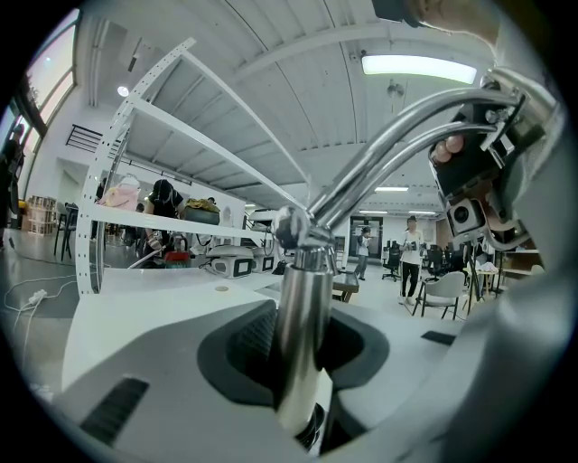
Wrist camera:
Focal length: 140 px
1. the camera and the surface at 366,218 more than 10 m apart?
Nope
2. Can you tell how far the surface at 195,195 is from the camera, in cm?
About 327.9 cm
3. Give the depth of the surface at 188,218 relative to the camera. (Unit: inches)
About 31.1 in
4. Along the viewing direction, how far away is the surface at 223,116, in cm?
About 76.5 cm
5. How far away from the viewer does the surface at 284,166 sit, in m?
About 1.486 m
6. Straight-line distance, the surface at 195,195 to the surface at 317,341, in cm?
About 421.1 cm
